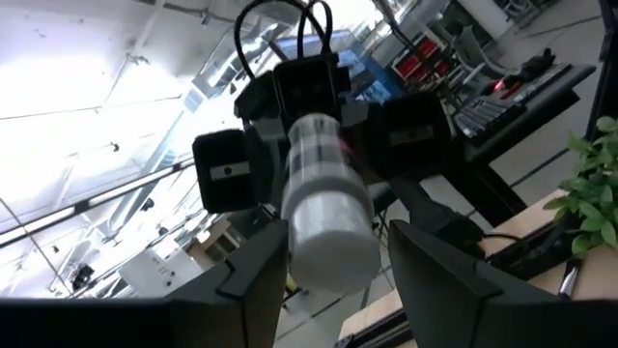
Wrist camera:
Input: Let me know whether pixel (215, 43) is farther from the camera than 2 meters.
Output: yes
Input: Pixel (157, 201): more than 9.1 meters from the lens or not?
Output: no
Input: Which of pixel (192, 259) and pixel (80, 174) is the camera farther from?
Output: pixel (192, 259)
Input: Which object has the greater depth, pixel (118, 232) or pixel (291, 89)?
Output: pixel (118, 232)
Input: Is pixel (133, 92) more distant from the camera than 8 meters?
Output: no
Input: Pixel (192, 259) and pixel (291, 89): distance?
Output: 5.20 meters
